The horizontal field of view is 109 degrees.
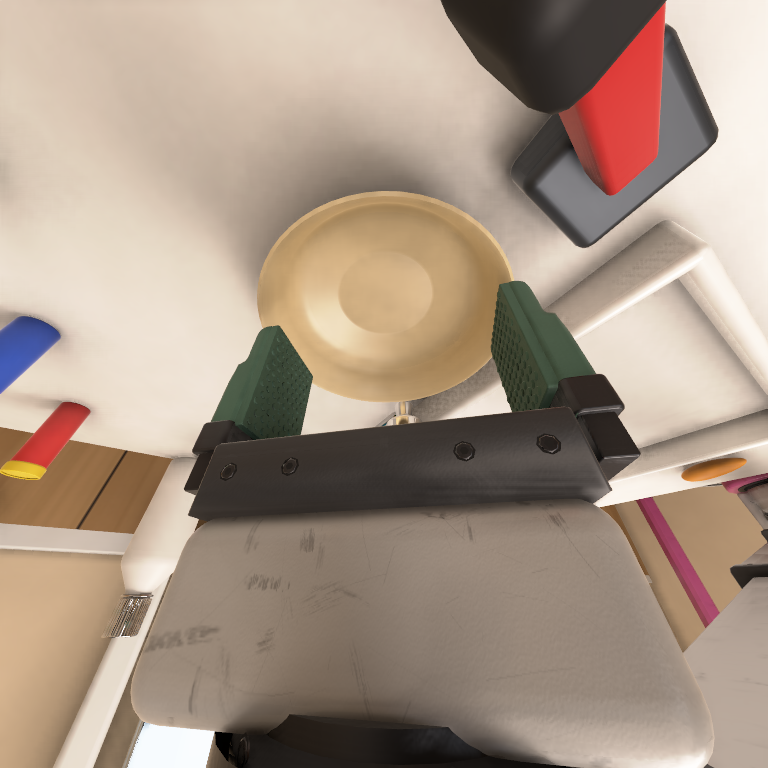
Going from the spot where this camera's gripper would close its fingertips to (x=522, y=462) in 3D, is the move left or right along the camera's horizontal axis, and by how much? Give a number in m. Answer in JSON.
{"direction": "right", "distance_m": 0.026}

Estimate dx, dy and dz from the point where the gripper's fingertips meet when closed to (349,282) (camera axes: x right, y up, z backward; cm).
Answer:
(-2.6, 4.6, -5.2)

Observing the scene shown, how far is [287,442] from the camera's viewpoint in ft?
0.24

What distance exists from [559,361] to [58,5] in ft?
0.72

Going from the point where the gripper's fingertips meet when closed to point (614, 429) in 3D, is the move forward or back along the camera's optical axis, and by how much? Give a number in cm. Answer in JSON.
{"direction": "back", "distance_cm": 6.5}

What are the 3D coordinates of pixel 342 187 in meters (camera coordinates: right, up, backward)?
(-0.022, 0.106, -0.145)

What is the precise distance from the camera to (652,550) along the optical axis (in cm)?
158.3

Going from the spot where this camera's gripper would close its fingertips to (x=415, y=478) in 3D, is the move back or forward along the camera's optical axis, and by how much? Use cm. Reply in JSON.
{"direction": "back", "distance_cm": 6.9}

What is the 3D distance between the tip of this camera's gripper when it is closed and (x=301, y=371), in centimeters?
4.8

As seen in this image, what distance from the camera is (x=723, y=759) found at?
0.297 ft

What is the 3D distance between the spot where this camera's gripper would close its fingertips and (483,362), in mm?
88

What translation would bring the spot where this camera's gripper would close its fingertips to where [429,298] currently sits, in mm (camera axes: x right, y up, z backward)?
(29, 38, -62)

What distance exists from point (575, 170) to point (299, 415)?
6.41 inches

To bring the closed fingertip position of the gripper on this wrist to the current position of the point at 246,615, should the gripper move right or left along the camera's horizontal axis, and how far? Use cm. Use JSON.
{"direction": "left", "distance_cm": 2.9}

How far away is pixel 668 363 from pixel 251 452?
1.167ft

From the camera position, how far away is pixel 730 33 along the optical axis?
0.10m

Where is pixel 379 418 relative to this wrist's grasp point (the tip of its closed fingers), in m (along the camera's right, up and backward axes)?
(-0.008, -0.065, -0.204)

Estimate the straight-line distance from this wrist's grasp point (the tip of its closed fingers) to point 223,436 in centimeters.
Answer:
7.9

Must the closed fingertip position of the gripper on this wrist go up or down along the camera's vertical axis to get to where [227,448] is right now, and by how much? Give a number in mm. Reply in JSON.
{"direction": "down", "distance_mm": 40}

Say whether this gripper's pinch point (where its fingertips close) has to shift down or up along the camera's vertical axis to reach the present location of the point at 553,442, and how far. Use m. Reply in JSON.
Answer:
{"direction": "down", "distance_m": 0.035}
